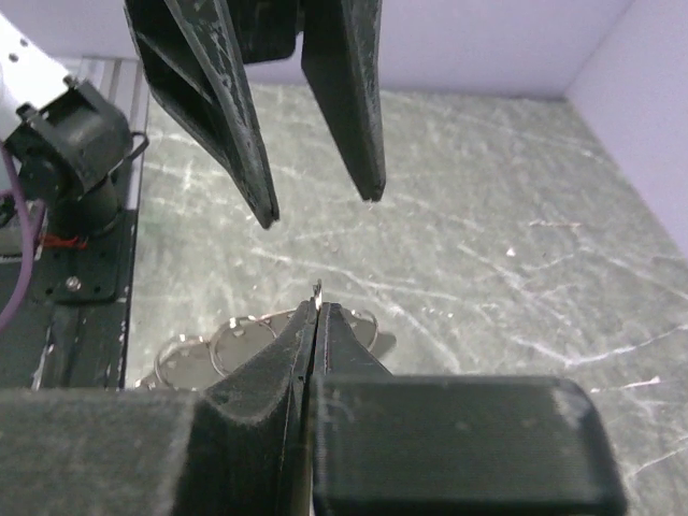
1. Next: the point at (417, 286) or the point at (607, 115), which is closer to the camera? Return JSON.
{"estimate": "point at (417, 286)"}
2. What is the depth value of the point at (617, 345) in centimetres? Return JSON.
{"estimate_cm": 52.4}
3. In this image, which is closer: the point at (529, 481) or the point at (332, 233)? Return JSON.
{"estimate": "point at (529, 481)"}
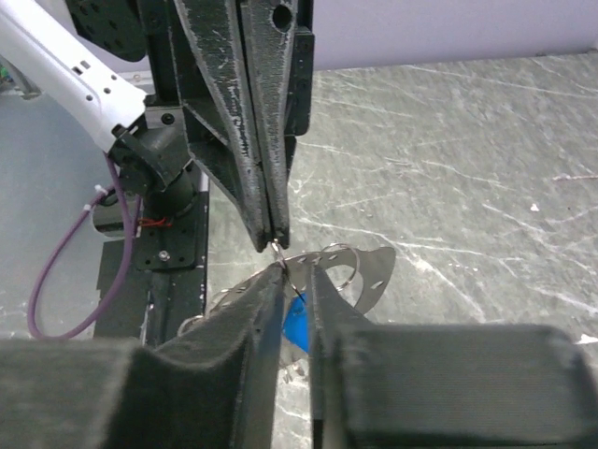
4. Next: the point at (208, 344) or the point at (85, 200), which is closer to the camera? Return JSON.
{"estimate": "point at (208, 344)"}
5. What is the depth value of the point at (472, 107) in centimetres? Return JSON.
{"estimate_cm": 64.1}
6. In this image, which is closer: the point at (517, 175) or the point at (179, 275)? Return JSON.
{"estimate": "point at (179, 275)"}
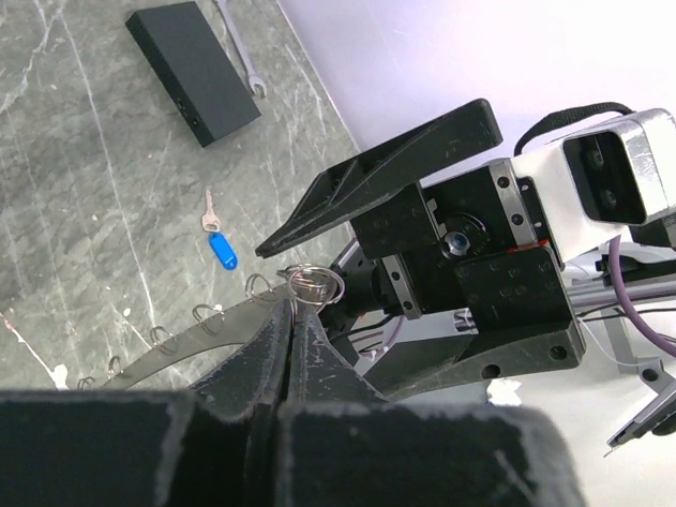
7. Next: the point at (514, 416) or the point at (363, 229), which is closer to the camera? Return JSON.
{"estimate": "point at (514, 416)"}
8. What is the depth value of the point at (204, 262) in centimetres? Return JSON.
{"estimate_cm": 51.4}
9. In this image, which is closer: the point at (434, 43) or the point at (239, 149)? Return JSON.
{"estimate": "point at (239, 149)"}
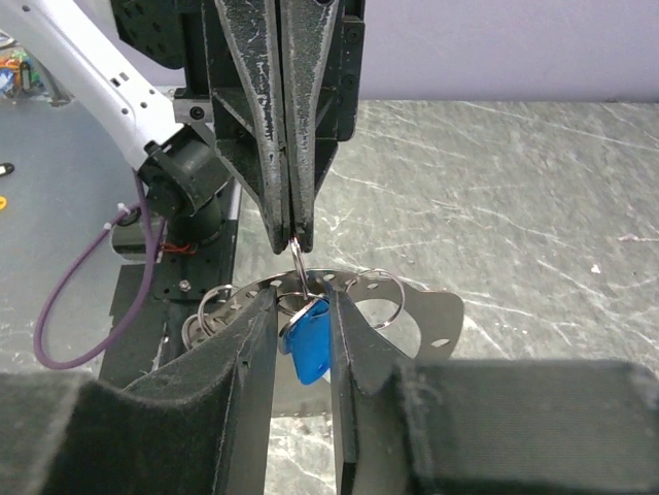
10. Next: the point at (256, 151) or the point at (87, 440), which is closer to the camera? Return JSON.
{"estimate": "point at (87, 440)"}
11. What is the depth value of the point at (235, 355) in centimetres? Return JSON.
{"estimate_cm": 9.0}
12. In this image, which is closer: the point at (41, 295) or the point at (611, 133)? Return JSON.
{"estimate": "point at (41, 295)"}
